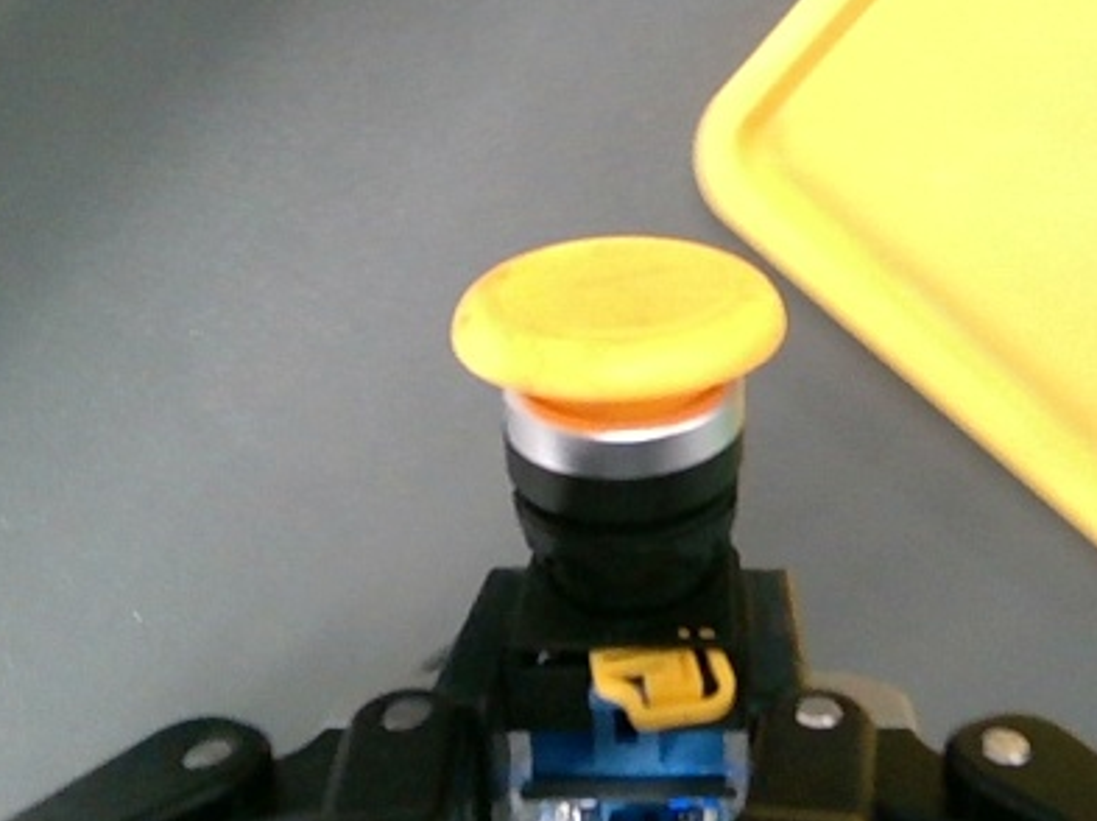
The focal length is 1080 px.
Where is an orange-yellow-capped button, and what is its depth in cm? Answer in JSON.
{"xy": [612, 330], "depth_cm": 12.4}
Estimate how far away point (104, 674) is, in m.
0.57
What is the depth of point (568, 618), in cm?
13.0
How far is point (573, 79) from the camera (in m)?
0.47
